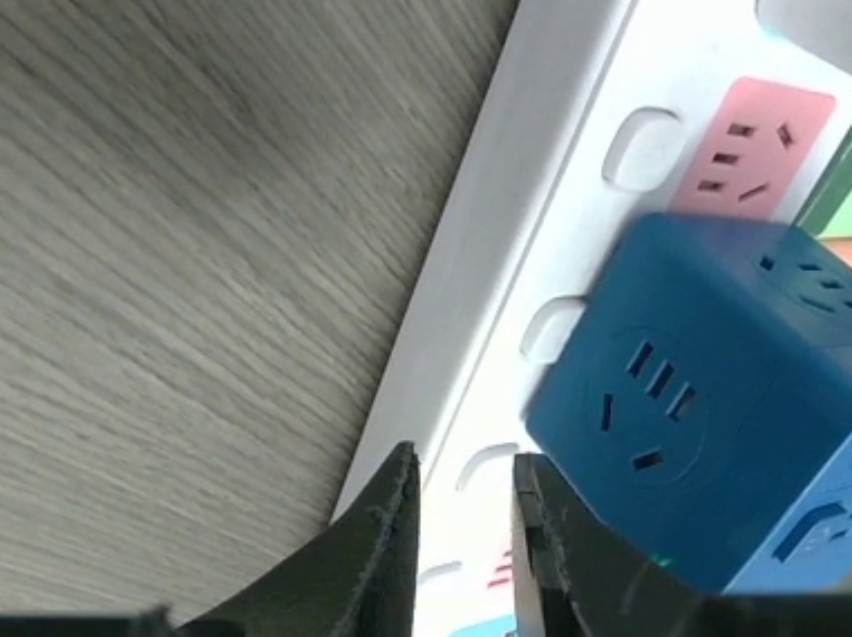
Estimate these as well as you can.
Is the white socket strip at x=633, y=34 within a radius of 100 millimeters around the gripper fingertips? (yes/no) yes
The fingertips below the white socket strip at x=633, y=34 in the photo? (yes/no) yes
